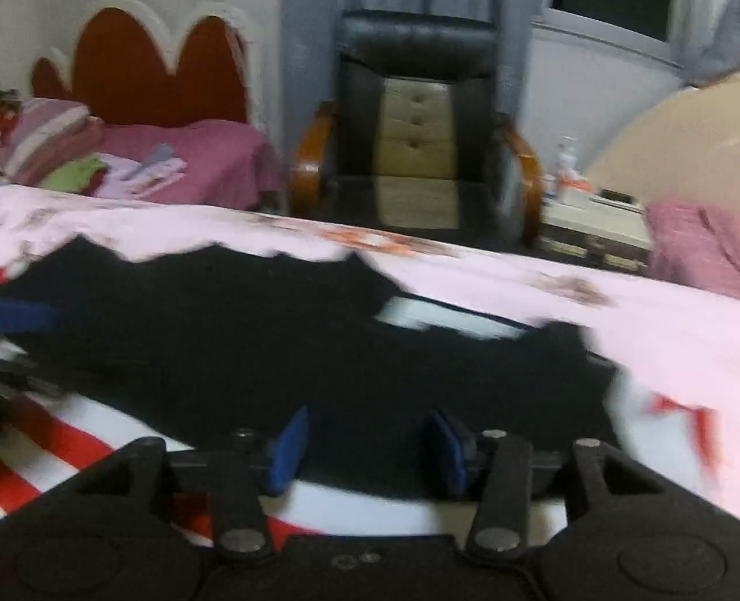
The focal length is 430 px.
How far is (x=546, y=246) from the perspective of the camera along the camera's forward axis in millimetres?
1162

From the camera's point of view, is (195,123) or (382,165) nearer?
(382,165)

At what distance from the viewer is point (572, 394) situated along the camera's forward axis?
0.544 ft

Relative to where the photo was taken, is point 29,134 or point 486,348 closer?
point 486,348

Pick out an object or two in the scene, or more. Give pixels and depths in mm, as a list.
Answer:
- black armchair [417,125]: 1078 mm

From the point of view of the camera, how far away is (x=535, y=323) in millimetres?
206

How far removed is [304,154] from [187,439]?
81.2cm

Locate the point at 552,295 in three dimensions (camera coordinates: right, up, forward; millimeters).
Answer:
(103, 3, 229)

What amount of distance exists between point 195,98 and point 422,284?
1.541 metres

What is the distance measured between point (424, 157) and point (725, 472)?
1.085 m

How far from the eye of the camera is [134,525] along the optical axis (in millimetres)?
55

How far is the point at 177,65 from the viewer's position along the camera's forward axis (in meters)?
1.331

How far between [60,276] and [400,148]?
1.005 metres

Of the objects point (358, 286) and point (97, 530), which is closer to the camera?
point (97, 530)

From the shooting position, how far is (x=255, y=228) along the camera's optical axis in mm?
266

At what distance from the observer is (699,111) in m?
0.979

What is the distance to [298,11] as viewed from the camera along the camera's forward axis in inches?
43.43

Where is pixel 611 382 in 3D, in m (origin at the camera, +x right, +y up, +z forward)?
(0.110, -0.036, 0.172)
